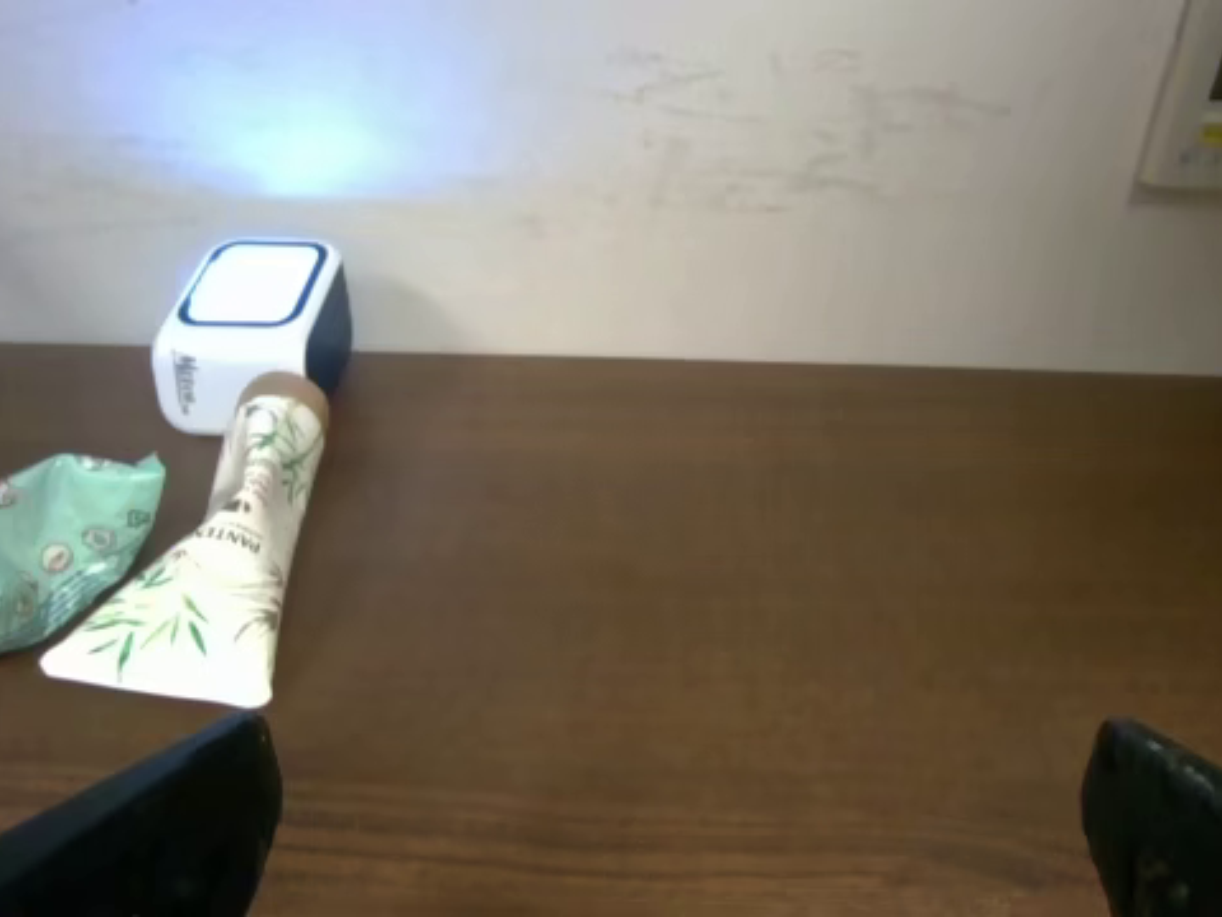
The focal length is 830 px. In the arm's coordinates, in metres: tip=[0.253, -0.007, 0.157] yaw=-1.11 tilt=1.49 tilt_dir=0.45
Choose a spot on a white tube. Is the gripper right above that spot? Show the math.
White tube: pixel (179, 640)
Where the gripper would land: below the image
Error right in the image ≈ -0.185 m
Error up in the image ≈ 0.169 m
Image right, in the arm's axes = (cos(yaw), sin(yaw)) = (cos(-1.11), sin(-1.11)) = (0.445, -0.896)
Image up, in the arm's axes = (-sin(yaw), cos(yaw)) = (0.896, 0.445)
Move = error right × image right + error up × image up = -0.185 × (0.445, -0.896) + 0.169 × (0.896, 0.445) = (0.069, 0.241) m
Goal = tip + move = (0.253, -0.007) + (0.069, 0.241) = (0.322, 0.234) m
Distance to move = √(0.069² + 0.241²) = 0.251 m
Lined up (within 0.02 m)? 0.251 ≥ 0.02, so no
